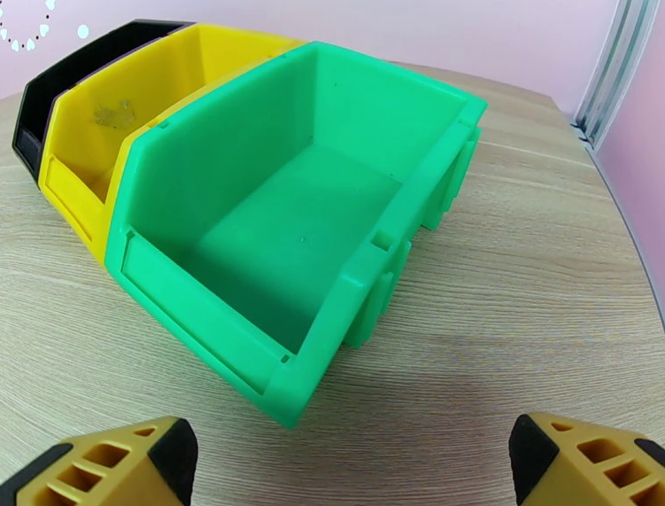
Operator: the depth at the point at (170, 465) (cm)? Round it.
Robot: ~8 cm.
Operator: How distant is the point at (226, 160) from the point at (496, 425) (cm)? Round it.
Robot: ~19 cm.
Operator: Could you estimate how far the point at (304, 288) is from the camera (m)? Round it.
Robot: ~0.19 m.
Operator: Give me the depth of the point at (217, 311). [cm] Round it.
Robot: ~13 cm.
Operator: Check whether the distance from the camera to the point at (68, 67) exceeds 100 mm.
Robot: Yep.
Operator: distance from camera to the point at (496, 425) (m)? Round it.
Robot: ~0.15 m.
